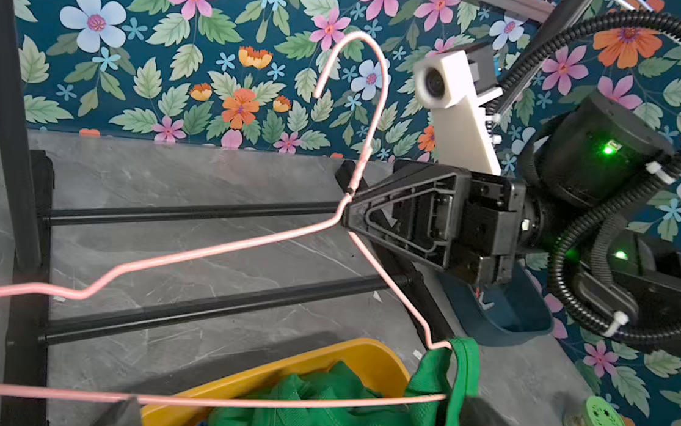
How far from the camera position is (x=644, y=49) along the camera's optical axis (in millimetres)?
754

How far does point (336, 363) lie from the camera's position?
1.657ft

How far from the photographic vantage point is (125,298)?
50.9cm

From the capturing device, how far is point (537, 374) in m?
0.750

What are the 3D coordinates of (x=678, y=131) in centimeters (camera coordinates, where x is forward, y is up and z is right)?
(72.0, 12.9, 55.5)

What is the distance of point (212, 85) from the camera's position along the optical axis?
692 millimetres

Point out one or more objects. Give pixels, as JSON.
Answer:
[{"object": "pink wire hanger", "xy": [185, 255]}]

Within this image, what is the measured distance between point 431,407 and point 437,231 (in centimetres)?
17.7

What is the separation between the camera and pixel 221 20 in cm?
61.7

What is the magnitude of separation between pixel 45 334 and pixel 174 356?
0.140 metres

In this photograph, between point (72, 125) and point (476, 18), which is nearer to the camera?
point (72, 125)

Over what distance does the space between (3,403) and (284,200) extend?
1.567 ft

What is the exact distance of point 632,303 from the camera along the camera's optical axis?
0.298m

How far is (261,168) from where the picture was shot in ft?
2.583

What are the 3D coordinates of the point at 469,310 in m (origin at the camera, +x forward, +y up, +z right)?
(0.733, -0.154, 0.216)

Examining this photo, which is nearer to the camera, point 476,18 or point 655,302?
point 655,302

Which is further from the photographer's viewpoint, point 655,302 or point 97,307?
point 97,307

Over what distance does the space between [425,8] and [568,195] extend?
54.9cm
